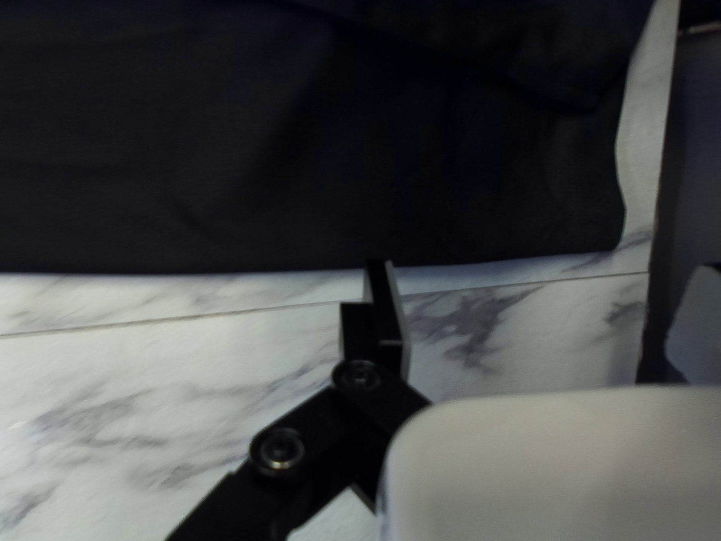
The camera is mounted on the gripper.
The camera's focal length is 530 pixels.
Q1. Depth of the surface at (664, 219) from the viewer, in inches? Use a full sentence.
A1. The photo places the surface at (664, 219) at a depth of 12.0 inches.

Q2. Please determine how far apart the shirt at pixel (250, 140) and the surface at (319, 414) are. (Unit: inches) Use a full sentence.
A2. A straight line from the shirt at pixel (250, 140) to the surface at (319, 414) would be 6.3 inches long.

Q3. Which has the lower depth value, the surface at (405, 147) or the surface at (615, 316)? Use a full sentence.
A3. Depth-wise, of the surface at (405, 147) and the surface at (615, 316), the nearer is the surface at (405, 147).

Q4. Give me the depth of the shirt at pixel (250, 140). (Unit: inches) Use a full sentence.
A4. The camera is separated from the shirt at pixel (250, 140) by 9.1 inches.

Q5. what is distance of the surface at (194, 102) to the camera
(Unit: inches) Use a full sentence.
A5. From the lens, the surface at (194, 102) is about 8.9 inches away.

